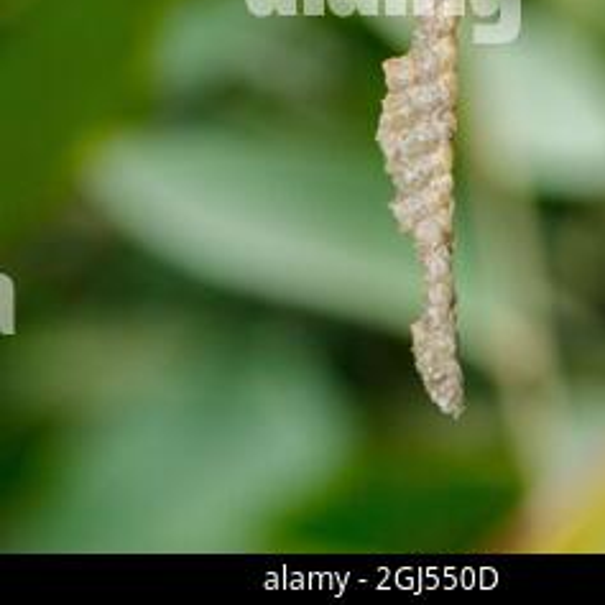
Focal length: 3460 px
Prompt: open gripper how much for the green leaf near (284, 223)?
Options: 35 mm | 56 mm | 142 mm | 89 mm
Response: 35 mm

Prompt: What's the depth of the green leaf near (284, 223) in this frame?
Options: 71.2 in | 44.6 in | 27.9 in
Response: 27.9 in

